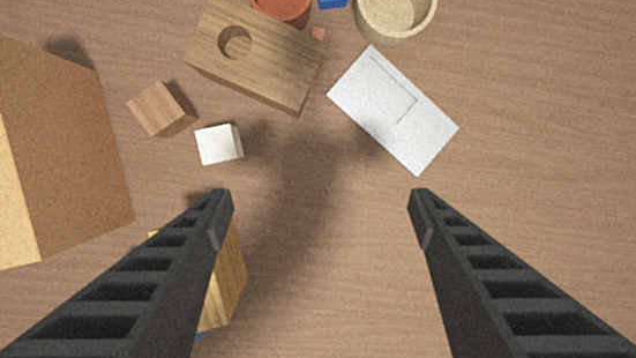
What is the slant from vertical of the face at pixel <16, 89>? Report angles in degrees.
Approx. 0 deg.

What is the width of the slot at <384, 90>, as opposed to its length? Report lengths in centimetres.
Approx. 4 centimeters.

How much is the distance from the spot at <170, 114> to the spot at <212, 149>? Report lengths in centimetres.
Approx. 5 centimeters.

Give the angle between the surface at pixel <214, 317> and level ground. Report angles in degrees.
Approx. 0 deg.

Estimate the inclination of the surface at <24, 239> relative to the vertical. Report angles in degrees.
Approx. 90 deg.

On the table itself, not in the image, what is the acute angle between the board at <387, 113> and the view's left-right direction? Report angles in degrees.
Approx. 41 deg.

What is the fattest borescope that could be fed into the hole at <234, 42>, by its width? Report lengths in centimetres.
Approx. 3 centimeters.

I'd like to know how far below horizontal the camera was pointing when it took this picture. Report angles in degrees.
Approx. 83 deg.

